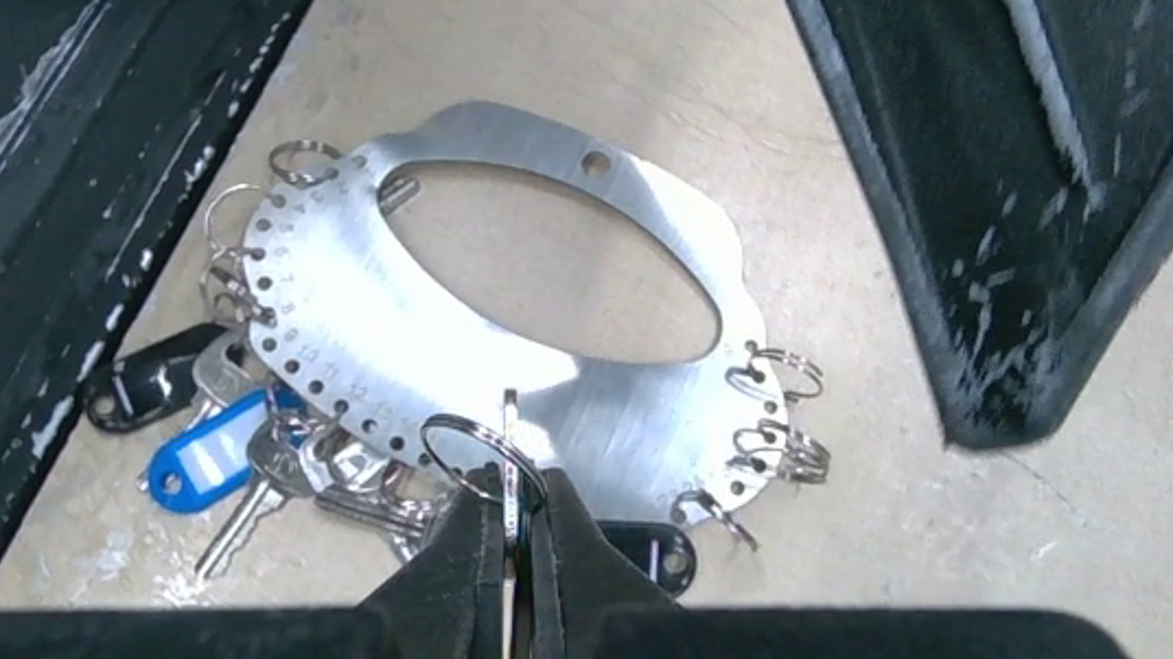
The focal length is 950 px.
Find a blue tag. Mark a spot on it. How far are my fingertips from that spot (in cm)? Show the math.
Where the fingertips would meet: pixel (519, 462), depth ≈ 14.8 cm
Blue tag: pixel (202, 465), depth ≈ 27.5 cm
Ahead = object depth − fingertip depth = 27.5 − 14.8 = 12.7 cm
Right of the fingertips ≈ -9.4 cm
Down from the fingertips ≈ 2.4 cm
Total distance = √(ahead² + right² + down²) = √(12.7² + (-9.4)² + 2.4²) = 16.0 cm
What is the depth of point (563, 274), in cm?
29.8
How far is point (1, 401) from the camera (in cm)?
28.0
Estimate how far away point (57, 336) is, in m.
0.288
